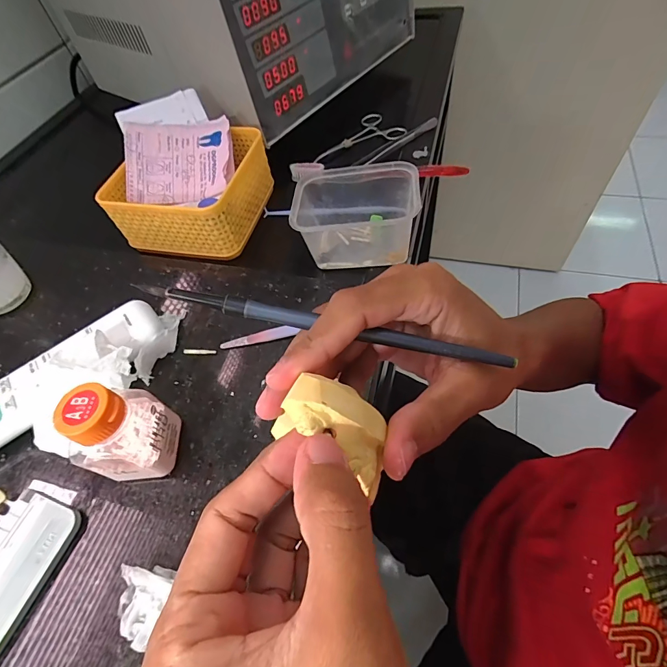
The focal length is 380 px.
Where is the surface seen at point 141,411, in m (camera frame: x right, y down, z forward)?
(-0.121, 0.048, 0.237)

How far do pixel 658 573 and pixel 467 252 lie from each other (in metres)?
1.117

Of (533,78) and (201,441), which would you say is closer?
(201,441)

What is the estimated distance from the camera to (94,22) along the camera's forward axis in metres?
0.456

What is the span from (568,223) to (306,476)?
1.273 m

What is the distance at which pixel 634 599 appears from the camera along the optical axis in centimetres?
26.0

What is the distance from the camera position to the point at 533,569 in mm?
367

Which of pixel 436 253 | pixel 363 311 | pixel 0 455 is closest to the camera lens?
pixel 363 311

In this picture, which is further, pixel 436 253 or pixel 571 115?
pixel 436 253

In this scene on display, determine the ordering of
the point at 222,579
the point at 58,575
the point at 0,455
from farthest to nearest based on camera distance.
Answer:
the point at 0,455
the point at 58,575
the point at 222,579

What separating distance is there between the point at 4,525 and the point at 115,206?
0.844ft

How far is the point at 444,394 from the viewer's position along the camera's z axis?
0.157 m

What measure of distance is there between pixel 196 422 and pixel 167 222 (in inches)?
7.68

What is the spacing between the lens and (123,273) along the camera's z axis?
0.348 meters

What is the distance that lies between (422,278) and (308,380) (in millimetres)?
68

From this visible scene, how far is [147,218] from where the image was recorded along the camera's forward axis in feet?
1.136

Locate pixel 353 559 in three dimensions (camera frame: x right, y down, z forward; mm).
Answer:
(5, 57, 97)

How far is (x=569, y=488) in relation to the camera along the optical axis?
1.340 feet

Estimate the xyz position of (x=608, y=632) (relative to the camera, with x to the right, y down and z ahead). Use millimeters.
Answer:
(192, 209, 269)

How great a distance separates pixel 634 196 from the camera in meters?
1.319

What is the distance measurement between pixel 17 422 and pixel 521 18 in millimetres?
870

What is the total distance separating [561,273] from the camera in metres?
1.217

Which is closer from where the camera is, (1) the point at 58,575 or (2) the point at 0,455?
(1) the point at 58,575
